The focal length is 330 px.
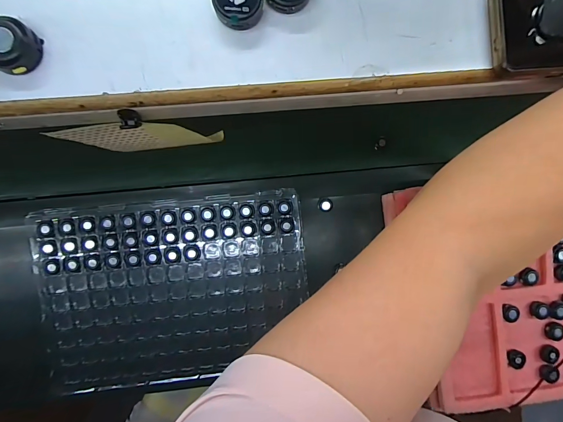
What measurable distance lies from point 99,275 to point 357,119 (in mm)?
606

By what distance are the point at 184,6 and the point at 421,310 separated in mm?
223

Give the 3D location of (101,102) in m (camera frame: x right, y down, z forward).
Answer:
(-0.110, -0.066, 0.213)

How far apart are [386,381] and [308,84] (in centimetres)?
17.5

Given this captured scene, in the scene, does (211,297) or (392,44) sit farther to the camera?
(211,297)

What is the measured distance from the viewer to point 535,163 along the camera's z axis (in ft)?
0.51

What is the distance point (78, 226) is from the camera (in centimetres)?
67.1

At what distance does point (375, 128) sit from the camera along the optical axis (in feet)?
2.16

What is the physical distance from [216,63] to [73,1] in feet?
0.30

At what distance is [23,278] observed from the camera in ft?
2.26

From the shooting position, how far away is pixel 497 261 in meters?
0.16

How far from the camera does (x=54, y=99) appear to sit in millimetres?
209

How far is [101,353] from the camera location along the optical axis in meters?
0.68

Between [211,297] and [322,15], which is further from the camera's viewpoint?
[211,297]

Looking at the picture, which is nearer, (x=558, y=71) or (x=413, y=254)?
(x=413, y=254)

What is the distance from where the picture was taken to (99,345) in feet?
2.23

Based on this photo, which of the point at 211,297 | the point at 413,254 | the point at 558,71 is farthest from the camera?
the point at 211,297

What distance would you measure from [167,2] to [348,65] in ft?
0.39

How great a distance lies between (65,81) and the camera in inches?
8.33

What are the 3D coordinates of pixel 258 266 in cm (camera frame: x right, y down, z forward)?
(-4.6, 11.5, 67.0)

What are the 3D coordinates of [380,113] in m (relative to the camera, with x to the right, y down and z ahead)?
(0.197, -0.191, 0.647)

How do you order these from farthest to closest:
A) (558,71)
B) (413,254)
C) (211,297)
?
(211,297) → (558,71) → (413,254)

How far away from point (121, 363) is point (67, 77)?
63.8 centimetres
